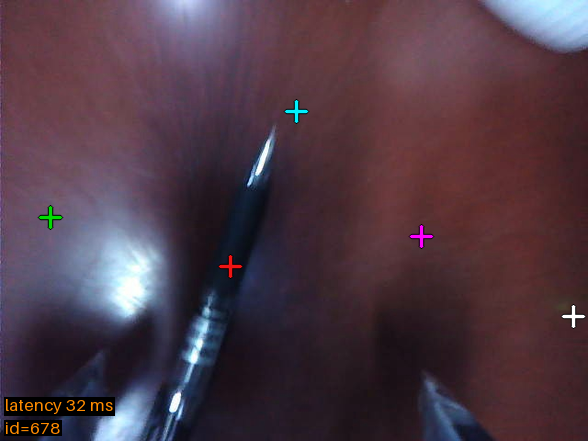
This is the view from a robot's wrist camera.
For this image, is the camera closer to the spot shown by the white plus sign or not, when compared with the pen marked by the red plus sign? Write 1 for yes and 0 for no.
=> 0
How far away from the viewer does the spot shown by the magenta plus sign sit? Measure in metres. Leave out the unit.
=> 0.164
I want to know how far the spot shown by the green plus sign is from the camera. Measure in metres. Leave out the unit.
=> 0.137
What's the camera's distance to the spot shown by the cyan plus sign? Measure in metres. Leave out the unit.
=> 0.157
